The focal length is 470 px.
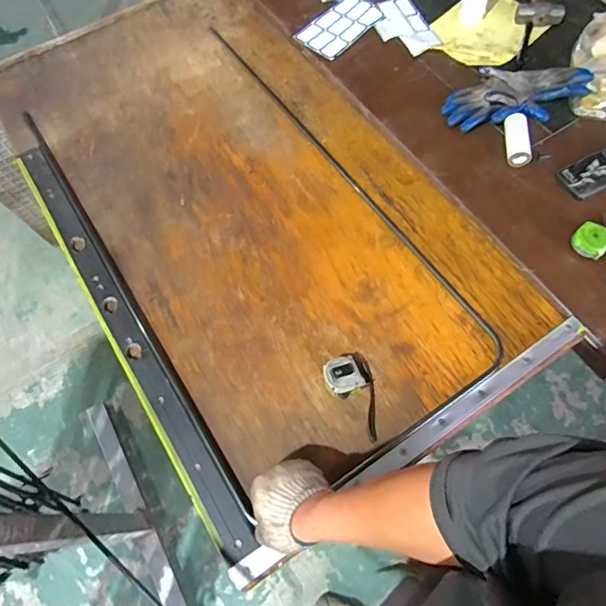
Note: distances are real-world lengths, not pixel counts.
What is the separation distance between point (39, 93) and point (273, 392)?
0.860 metres

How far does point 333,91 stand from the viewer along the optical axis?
1.003 meters

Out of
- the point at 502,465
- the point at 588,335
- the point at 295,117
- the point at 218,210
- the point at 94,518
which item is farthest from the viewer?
the point at 94,518

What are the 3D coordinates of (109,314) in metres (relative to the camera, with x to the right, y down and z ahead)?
(-0.329, 0.019, 0.804)

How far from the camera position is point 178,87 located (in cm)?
103.2

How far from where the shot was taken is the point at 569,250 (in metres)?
0.816

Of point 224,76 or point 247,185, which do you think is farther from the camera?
point 224,76

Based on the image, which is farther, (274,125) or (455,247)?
(274,125)

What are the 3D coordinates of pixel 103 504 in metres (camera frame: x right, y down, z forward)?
(-0.594, 0.600, 1.410)

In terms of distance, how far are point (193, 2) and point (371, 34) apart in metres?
0.446

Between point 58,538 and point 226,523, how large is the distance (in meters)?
0.431

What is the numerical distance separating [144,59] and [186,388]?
0.793 meters

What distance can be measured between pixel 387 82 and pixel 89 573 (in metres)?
1.495

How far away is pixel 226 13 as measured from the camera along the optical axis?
112.5cm

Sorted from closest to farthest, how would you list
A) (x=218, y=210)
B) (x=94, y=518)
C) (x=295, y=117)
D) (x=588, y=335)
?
1. (x=588, y=335)
2. (x=218, y=210)
3. (x=295, y=117)
4. (x=94, y=518)

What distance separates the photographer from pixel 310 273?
826 mm

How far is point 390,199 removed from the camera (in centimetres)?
89.0

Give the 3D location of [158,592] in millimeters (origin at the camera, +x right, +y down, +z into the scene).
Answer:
(-389, 778, 1275)

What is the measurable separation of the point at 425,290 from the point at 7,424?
1405 millimetres

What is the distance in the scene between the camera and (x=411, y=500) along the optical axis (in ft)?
1.373

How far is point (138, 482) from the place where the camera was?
4.603 ft

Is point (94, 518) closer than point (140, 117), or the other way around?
point (140, 117)

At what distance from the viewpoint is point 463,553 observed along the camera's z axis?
1.250ft
